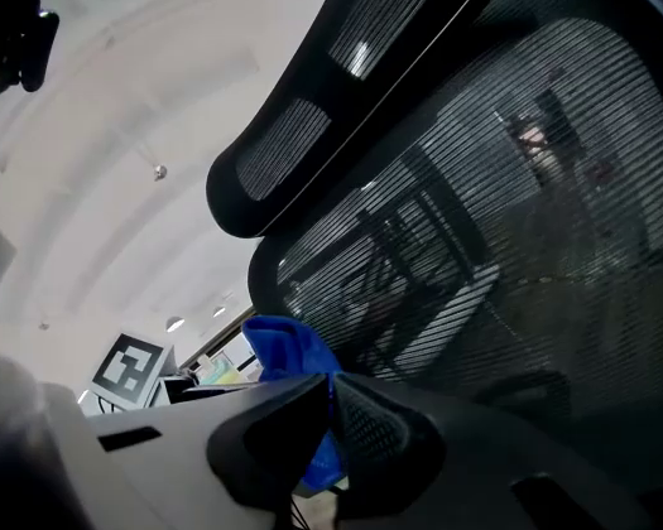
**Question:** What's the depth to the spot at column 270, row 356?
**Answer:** The spot at column 270, row 356 lies at roughly 0.17m from the camera.

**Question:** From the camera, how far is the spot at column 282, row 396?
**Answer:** The spot at column 282, row 396 has a depth from the camera of 0.07m.

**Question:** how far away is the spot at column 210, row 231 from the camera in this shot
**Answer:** By my estimate, the spot at column 210, row 231 is 4.17m from the camera.

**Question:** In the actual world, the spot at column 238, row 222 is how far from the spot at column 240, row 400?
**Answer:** The spot at column 238, row 222 and the spot at column 240, row 400 are 0.20m apart.

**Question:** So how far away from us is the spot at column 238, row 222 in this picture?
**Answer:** Looking through the camera, the spot at column 238, row 222 is about 0.21m away.

